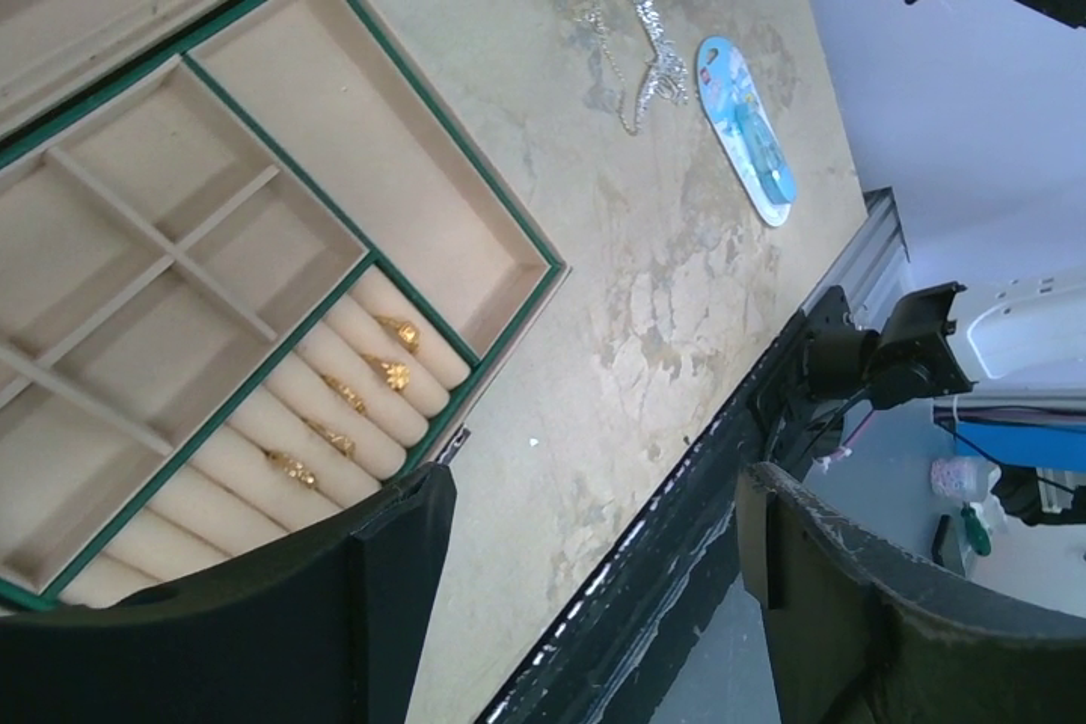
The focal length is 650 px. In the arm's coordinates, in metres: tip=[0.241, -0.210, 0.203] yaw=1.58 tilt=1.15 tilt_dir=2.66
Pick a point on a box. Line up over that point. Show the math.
Box: pixel (257, 214)
Spot straight below the gripper: (348, 460)
Gap right in the picture ≈ -0.034 m
Gap up in the picture ≈ 0.088 m
Picture right, in the arm's axes = (cos(yaw), sin(yaw)) = (cos(1.58), sin(1.58)) = (-0.009, 1.000)
Picture up, in the arm's axes = (-sin(yaw), cos(yaw)) = (-1.000, -0.009)
Move = gap right * picture right + gap up * picture up = -0.034 * (-0.009, 1.000) + 0.088 * (-1.000, -0.009) = (-0.088, -0.035) m
Goal = tip + move = (0.241, -0.210) + (-0.088, -0.035) = (0.153, -0.245) m
Distance to move = sqrt((-0.088)^2 + (-0.035)^2) = 0.095 m
Lined up before the move (within 0.02 m)? 0.095 >= 0.02, so no
